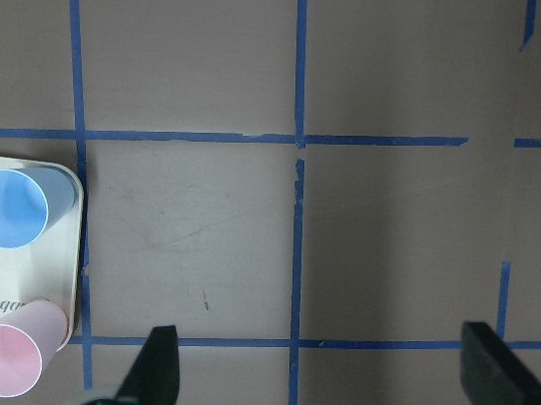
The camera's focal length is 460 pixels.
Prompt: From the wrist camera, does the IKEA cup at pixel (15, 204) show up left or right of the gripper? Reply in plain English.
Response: I'm going with left.

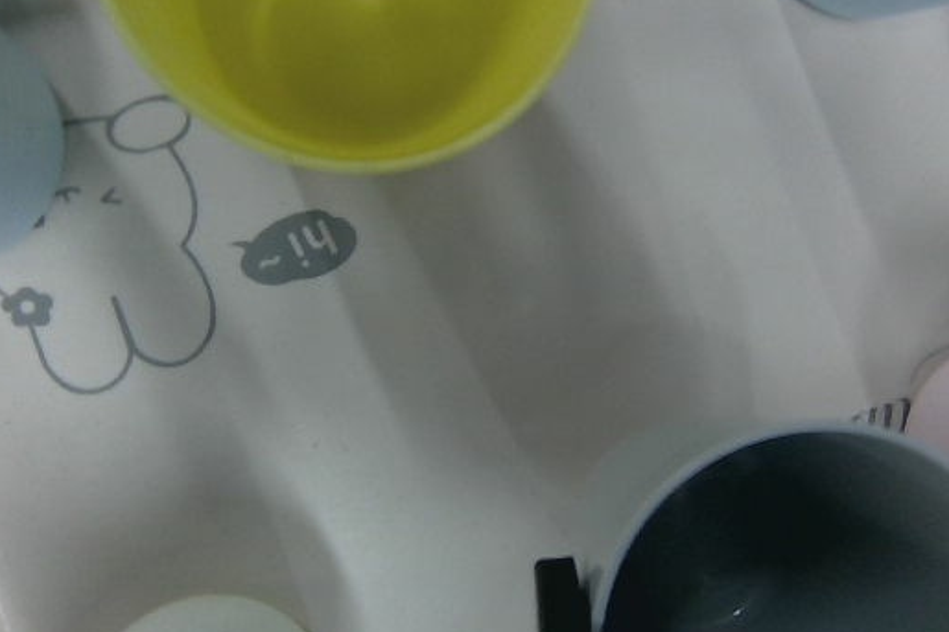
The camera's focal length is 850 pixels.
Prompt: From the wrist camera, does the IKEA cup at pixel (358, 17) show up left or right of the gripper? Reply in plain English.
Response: I'm going with left.

